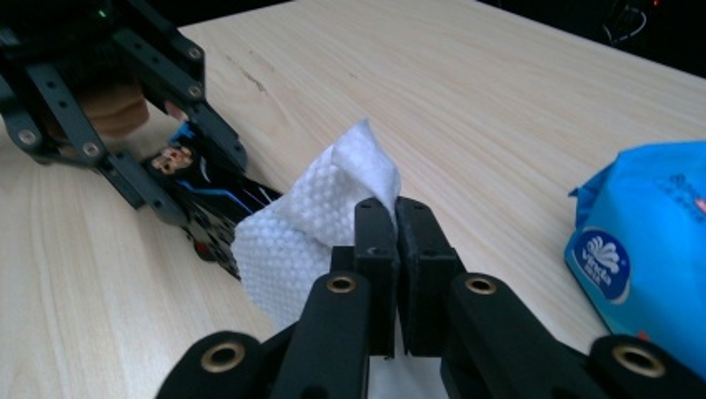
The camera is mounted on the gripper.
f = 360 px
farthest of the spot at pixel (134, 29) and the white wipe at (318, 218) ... spot at pixel (134, 29)
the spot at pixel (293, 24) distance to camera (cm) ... 44.2
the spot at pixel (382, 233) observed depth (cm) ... 8.5
